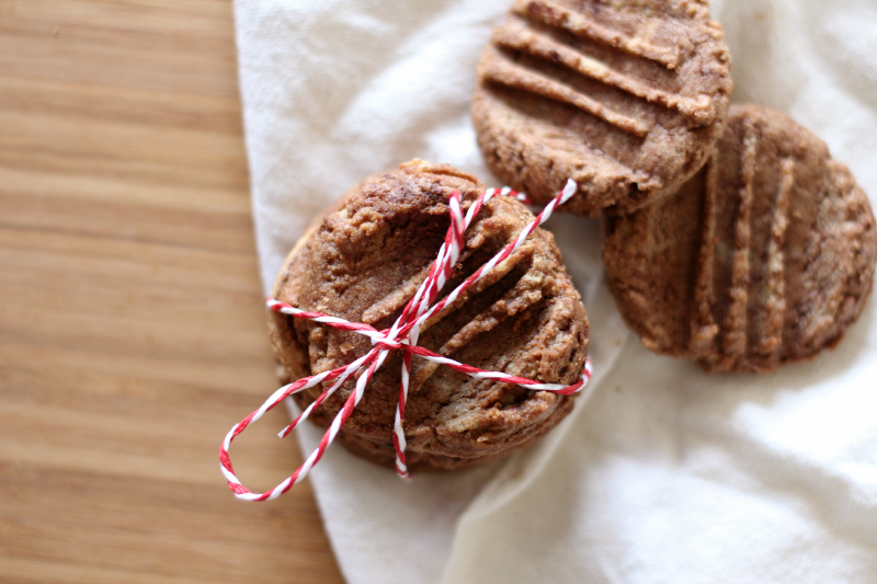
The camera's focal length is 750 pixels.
Work out how far the brown cookie at pixel (x=465, y=331) is from the camera's viewpoint. (in mm)
144 millimetres.
Say the depth of the twine knot at pixel (x=397, y=341). (in mm)
139 millimetres.
Could you estimate how far point (x=659, y=176) is from the camera in mm?
156 millimetres.
